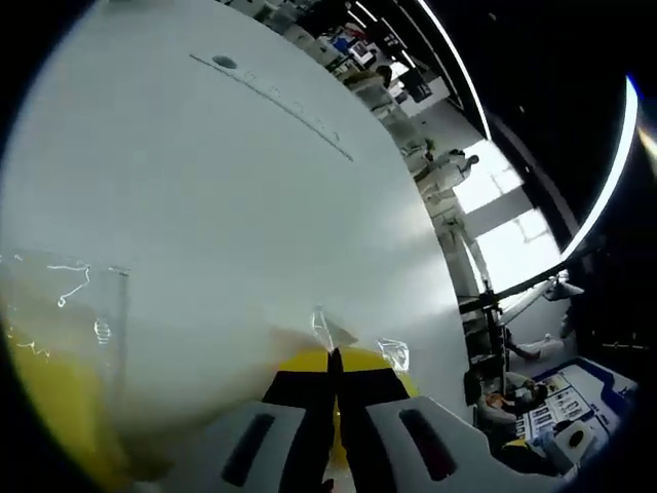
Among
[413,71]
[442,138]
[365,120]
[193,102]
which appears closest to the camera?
[193,102]

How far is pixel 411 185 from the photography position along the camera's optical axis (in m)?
0.660

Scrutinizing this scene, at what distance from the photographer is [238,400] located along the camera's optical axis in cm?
8.2

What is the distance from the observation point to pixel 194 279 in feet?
0.308

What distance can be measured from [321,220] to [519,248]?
4.910 metres

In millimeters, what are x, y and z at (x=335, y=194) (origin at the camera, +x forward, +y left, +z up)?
(238, -2, 58)

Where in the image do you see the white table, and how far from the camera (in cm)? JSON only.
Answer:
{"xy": [226, 205], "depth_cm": 12.6}

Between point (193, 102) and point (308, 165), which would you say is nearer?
point (193, 102)

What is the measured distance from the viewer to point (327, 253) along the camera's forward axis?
7.30 inches

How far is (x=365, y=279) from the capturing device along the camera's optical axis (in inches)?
8.46

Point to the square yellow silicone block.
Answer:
(51, 406)

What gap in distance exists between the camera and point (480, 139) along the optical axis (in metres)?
4.054

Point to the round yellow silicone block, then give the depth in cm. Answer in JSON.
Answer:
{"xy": [354, 362], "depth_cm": 8.6}

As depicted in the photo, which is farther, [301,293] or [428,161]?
[428,161]

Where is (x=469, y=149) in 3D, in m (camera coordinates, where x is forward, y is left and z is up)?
(4.337, -3.487, 2.477)

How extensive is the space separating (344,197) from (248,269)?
160mm

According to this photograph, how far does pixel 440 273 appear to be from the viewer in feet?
1.598

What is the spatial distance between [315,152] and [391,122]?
279.5cm

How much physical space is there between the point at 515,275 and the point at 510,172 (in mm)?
2408

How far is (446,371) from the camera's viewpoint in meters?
0.297
